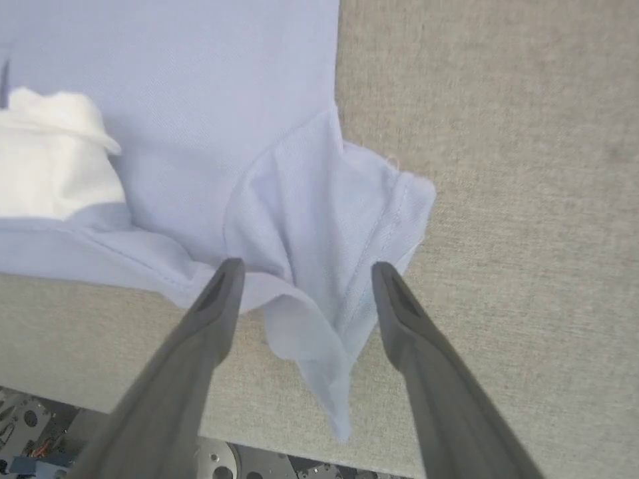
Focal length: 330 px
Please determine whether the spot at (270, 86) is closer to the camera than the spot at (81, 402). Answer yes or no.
yes

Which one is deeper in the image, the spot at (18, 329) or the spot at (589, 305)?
the spot at (18, 329)

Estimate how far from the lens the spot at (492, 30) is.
14.4 cm

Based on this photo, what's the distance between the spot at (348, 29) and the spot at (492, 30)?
6.2 cm

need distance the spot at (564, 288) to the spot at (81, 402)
28.6 cm

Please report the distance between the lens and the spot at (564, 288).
15.0 cm

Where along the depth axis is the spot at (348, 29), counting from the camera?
14.8 cm

